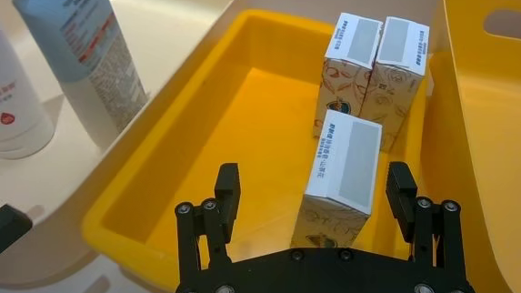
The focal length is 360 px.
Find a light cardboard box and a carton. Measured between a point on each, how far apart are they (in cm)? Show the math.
Light cardboard box: at (336, 205), depth ≈ 18.1 cm
Carton: at (396, 77), depth ≈ 25.7 cm
Gap across the image ≈ 8.7 cm
Depth gap = 25.7 − 18.1 = 7.6 cm
Total distance = √(gap across the image² + depth gap²) = √(8.7² + 7.6²) = 11.6 cm
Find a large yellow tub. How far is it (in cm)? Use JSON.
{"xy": [502, 144], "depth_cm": 34.4}
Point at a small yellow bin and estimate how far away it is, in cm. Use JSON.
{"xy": [243, 111], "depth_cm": 34.8}
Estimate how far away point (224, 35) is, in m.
0.319
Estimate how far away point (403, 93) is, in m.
0.264
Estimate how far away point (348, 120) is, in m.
0.215
